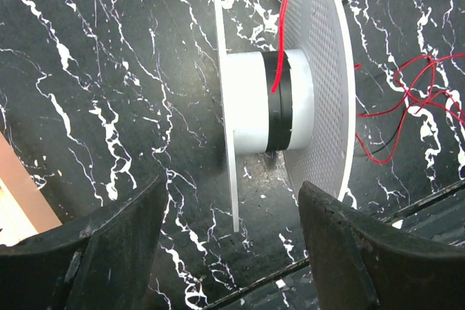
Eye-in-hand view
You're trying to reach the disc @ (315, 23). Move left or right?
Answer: Right.
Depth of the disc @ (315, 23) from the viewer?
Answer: 7.1 inches.
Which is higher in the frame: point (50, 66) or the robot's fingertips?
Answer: Point (50, 66).
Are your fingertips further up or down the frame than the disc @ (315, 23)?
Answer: Down.
